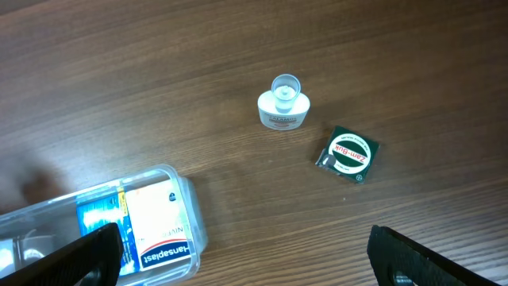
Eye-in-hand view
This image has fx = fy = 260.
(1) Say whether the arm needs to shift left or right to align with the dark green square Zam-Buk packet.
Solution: It's right for the dark green square Zam-Buk packet.
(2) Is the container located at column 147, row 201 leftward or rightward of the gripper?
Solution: Left for the container located at column 147, row 201.
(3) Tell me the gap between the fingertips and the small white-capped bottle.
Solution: Approximately 8.2 inches.
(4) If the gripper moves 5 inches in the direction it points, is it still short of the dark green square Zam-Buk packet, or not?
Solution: yep
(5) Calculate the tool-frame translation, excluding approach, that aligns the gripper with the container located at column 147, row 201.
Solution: Move 5.7 inches left and 5.9 inches down.
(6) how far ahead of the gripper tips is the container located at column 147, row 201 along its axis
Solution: 8.4 inches from the fingertips.
